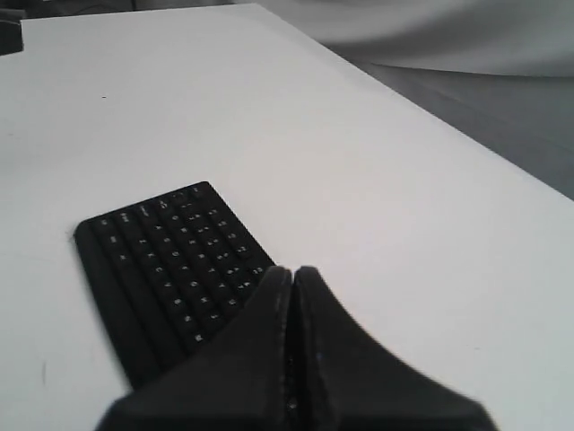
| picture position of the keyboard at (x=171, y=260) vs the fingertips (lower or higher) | higher |
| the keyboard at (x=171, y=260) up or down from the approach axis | down |
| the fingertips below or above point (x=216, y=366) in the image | above |
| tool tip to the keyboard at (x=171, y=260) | 11.7 inches |
